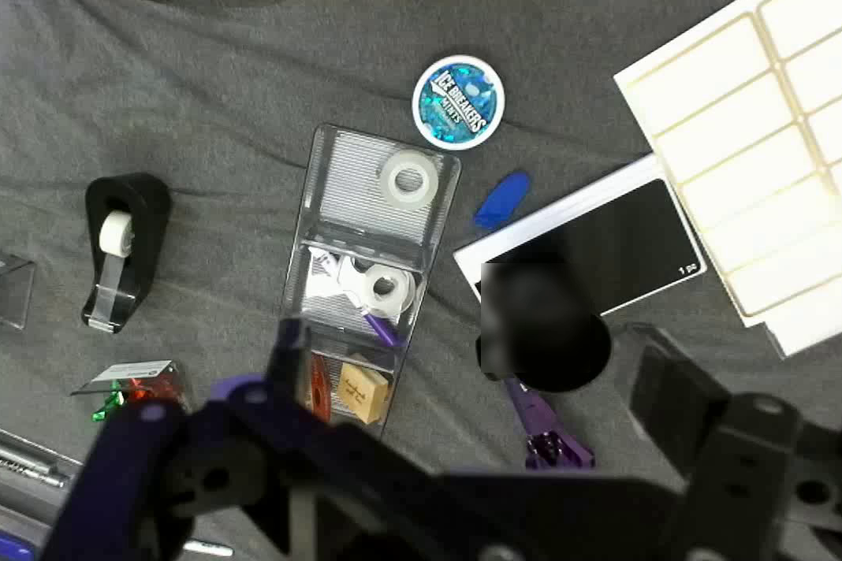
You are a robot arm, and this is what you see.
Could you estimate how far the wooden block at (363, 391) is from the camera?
Relative to the camera, the wooden block at (363, 391) sits at a depth of 23.4 inches.

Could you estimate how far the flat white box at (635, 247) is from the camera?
Relative to the camera, the flat white box at (635, 247) sits at a depth of 21.5 inches.

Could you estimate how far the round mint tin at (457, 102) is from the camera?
Relative to the camera, the round mint tin at (457, 102) sits at a depth of 19.9 inches.

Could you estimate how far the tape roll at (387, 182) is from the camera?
Relative to the camera, the tape roll at (387, 182) sits at a depth of 21.4 inches.

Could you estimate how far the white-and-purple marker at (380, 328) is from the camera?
Relative to the camera, the white-and-purple marker at (380, 328) sits at a depth of 23.5 inches.

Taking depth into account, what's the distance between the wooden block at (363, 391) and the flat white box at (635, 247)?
The segment joining the wooden block at (363, 391) and the flat white box at (635, 247) has a length of 11.8 inches.

